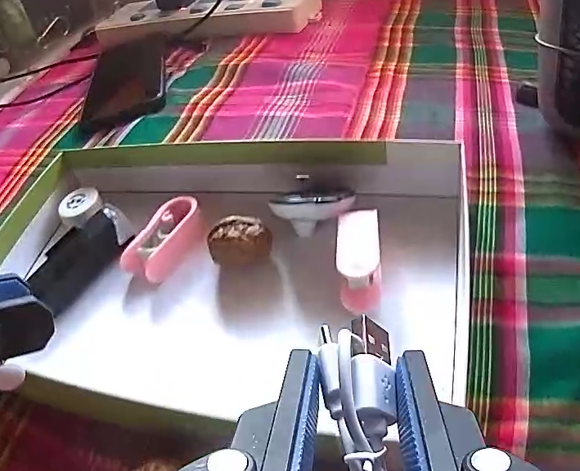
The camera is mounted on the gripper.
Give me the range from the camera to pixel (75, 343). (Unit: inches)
Approx. 9.0 inches.
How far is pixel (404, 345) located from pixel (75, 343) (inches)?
Approx. 6.1 inches.
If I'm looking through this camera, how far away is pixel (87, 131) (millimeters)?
Approx. 378 millimeters.
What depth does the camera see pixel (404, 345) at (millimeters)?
Approx. 194 millimeters.
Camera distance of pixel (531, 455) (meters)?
Approx. 0.152 meters.
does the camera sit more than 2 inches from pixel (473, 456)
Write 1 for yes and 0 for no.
1
